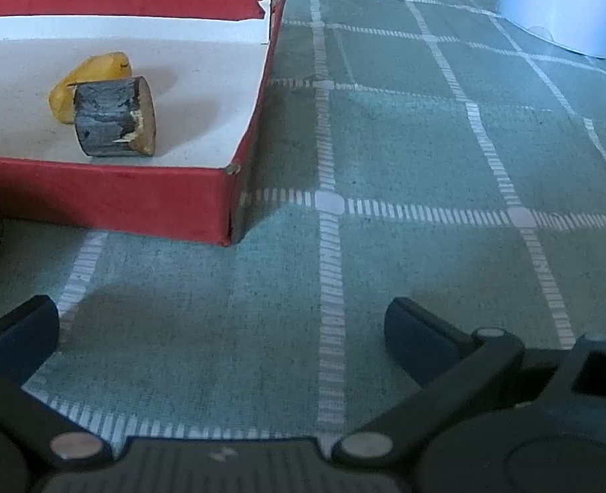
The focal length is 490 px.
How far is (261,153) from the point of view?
0.734 ft

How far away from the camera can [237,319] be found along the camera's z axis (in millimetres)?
159

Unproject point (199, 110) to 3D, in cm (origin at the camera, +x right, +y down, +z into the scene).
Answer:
(-5.2, -6.8, 24.0)

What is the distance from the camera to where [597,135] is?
10.98 inches

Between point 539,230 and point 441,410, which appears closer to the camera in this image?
point 441,410

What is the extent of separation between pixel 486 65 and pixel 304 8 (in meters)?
0.16

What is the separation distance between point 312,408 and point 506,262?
0.334 feet

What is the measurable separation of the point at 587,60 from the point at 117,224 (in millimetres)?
433

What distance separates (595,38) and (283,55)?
1.040 ft

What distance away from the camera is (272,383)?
0.472ft

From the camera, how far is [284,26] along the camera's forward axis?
34.4 cm

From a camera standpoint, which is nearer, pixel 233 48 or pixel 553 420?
pixel 553 420

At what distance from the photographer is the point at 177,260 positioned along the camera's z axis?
0.568 feet

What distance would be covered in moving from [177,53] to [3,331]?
0.772ft

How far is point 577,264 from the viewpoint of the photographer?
19.3 centimetres

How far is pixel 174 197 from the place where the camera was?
0.16m

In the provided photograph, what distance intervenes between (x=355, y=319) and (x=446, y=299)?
3.6 centimetres

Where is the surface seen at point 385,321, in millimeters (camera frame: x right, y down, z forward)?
(26, 24, 153)

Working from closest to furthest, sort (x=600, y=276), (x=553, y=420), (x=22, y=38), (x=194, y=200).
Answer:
(x=553, y=420), (x=194, y=200), (x=600, y=276), (x=22, y=38)

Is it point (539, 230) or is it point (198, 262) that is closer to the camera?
point (198, 262)

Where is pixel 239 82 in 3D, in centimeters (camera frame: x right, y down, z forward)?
(-3.4, -9.1, 26.3)

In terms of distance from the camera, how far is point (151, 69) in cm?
26.8

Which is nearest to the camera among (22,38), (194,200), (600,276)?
(194,200)
